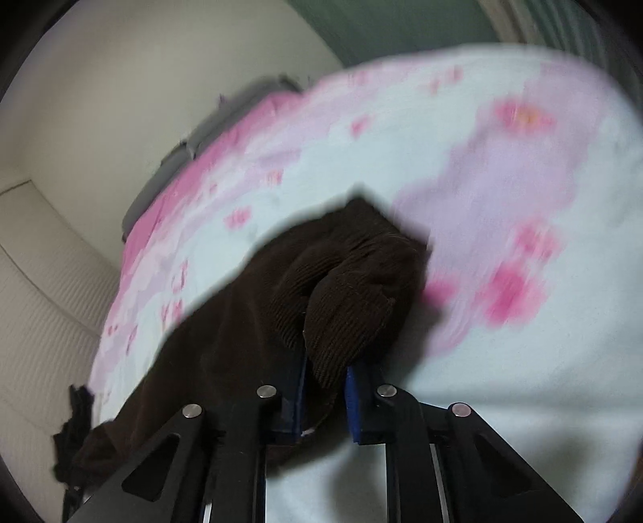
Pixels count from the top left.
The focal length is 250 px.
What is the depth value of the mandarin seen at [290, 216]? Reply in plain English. I can't spot any mandarin.
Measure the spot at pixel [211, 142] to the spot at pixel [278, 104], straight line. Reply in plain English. As the crow flies, the spot at pixel [211, 142] to the spot at pixel [278, 104] is 73.3 cm.
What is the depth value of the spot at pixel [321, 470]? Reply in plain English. The camera is separated from the spot at pixel [321, 470] by 11.3 cm.
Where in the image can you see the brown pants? [354, 290]
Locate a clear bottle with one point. I can't find the clear bottle in this picture.
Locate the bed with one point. [523, 362]
